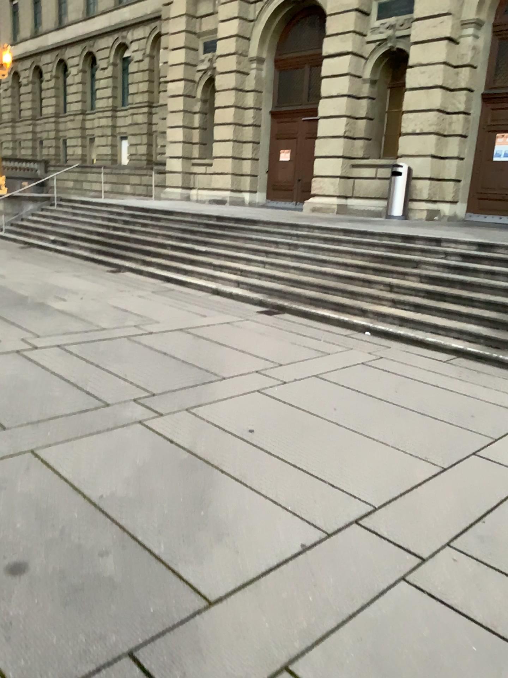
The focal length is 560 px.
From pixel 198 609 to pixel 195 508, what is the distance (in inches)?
28.3

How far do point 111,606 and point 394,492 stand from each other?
1.70m

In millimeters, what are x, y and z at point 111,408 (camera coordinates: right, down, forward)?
(-1047, 563, 4145)

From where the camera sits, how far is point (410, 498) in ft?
10.3

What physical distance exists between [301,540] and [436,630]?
2.39 ft

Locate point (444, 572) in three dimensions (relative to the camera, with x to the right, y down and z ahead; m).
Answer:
(0.86, 1.08, 2.51)

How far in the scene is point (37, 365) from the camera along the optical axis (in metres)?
4.89

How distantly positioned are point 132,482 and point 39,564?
77 centimetres

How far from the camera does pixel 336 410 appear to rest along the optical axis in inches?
174

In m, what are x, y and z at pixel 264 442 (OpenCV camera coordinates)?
(0.08, 0.74, 3.75)

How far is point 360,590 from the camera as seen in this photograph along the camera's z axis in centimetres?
236

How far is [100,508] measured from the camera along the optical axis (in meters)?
2.82

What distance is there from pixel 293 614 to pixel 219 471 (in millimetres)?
1199

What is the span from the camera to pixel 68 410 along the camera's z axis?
404cm

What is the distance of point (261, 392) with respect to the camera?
4754mm

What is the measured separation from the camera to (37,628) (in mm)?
2033

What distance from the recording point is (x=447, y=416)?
14.6 feet

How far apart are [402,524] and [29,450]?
2199mm
